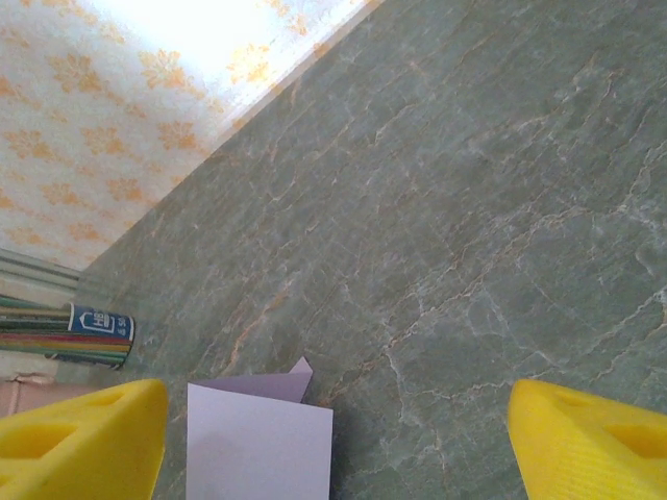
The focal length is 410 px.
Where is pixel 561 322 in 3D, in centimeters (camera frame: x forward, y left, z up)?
(19.3, -10.7, -3.6)

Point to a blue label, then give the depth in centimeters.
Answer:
[101, 322], 46.9 centimeters

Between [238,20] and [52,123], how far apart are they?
271mm

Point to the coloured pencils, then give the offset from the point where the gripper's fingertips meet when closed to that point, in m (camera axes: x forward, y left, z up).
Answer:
(52,348), offset (0.341, 0.307, -0.075)

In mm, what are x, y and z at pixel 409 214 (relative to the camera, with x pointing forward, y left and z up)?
(276, -48, 22)

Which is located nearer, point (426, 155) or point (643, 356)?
point (643, 356)

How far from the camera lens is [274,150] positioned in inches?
16.62

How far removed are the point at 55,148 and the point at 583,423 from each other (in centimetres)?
63.0

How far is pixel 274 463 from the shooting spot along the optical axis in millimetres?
237

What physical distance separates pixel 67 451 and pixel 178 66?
18.37 inches

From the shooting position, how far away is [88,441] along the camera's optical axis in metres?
0.066

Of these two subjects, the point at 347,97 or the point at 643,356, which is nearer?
the point at 643,356

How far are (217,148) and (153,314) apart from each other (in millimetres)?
218

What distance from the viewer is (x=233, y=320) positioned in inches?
14.44

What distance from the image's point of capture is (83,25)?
40.1 centimetres

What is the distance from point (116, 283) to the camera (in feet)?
1.940

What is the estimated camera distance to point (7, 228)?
0.648 metres

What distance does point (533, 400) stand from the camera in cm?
8.3

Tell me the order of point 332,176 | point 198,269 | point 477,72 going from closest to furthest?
point 477,72
point 332,176
point 198,269
